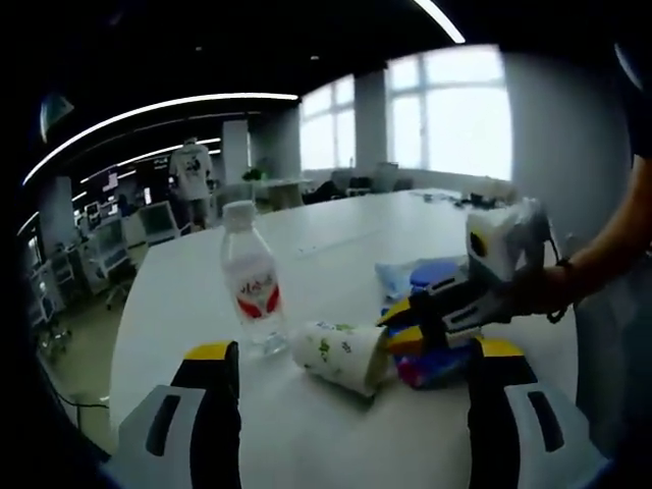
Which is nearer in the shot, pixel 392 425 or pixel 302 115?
pixel 392 425

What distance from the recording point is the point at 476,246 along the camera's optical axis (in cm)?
17.1

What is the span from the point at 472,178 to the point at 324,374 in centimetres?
257.3

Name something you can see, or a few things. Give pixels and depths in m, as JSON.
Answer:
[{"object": "person", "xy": [192, 173], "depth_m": 1.847}, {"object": "long white table", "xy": [336, 229], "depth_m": 0.698}]

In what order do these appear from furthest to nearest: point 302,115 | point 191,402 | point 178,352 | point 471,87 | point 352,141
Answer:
point 302,115 → point 352,141 → point 471,87 → point 178,352 → point 191,402

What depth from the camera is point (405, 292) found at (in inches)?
12.91

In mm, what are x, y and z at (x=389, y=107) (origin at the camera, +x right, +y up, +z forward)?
(593, 2056, 2565)

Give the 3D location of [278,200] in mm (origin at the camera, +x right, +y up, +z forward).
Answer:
(-1198, 885, 3536)

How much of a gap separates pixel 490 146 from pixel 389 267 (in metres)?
2.35

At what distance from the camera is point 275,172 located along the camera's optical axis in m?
5.20

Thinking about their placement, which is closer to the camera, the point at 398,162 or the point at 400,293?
the point at 400,293

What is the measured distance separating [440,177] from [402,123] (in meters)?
0.93

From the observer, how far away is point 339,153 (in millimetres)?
3548

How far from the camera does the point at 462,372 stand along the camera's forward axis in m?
0.19

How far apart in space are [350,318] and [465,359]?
0.552ft

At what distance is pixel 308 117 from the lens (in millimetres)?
3863

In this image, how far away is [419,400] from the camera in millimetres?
168

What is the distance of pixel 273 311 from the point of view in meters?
0.21
